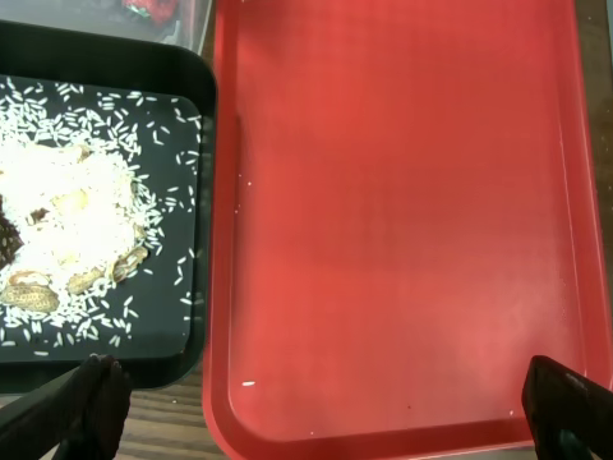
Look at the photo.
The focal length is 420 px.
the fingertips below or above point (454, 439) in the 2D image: Above
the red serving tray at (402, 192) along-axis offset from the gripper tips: 0.212 meters
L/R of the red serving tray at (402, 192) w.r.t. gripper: Right
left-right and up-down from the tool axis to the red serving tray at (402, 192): Right 0.056 meters and down 0.035 meters
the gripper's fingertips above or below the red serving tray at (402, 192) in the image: Below
